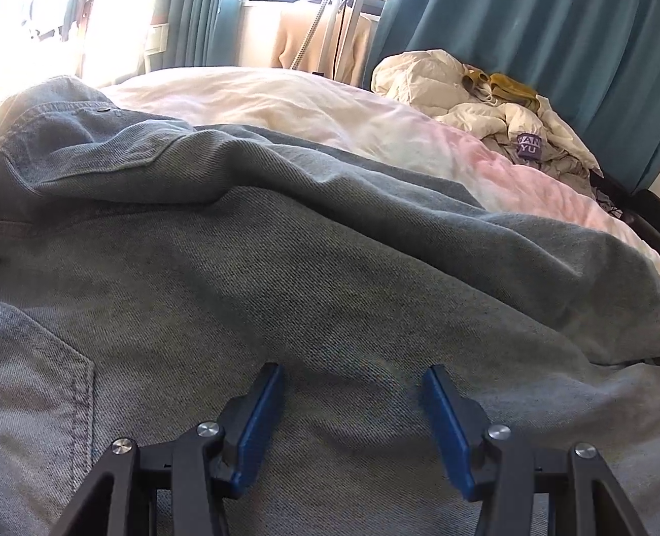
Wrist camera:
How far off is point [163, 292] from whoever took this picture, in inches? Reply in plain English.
In camera coordinates, point [163, 292] has a depth of 4.6 in.
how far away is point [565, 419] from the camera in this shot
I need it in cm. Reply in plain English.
The camera sees point [565, 419] at a depth of 10.2 cm.
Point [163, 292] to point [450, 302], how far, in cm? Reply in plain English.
The Euclidean distance from point [163, 292] to point [450, 302] measures 12.1 cm.
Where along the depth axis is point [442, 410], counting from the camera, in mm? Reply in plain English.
Point [442, 410] sits 88 mm from the camera.
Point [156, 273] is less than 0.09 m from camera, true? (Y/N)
N
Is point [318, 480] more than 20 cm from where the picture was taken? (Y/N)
N
